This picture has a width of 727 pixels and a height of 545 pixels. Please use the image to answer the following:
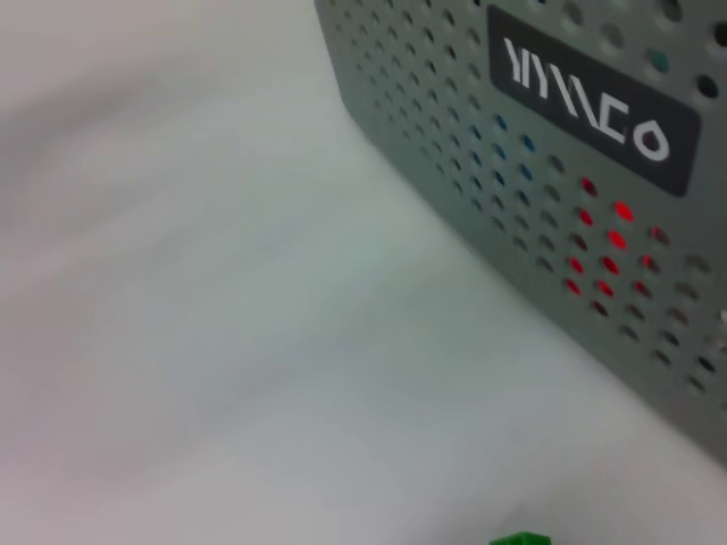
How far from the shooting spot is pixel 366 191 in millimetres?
286

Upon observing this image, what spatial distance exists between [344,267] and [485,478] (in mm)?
96

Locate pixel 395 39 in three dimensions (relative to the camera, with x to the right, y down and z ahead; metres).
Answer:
(0.007, -0.070, 0.204)

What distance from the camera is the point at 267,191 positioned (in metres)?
0.294

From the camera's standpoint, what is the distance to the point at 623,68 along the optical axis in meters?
0.127

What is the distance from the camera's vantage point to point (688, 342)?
0.165 meters

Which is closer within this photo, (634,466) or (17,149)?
(634,466)

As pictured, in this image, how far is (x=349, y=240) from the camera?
272 millimetres

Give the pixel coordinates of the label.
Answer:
(590,103)

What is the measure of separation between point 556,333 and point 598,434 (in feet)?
0.118

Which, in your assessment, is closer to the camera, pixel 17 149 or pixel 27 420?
pixel 27 420

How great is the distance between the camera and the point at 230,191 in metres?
0.298

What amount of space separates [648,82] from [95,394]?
0.210m

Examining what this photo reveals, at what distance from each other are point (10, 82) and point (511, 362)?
303 mm

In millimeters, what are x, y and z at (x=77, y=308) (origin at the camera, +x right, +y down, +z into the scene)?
(-116, 13, 274)

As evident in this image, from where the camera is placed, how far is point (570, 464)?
0.685 feet

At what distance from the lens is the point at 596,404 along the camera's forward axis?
21.8 centimetres

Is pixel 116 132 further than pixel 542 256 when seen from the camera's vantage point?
Yes
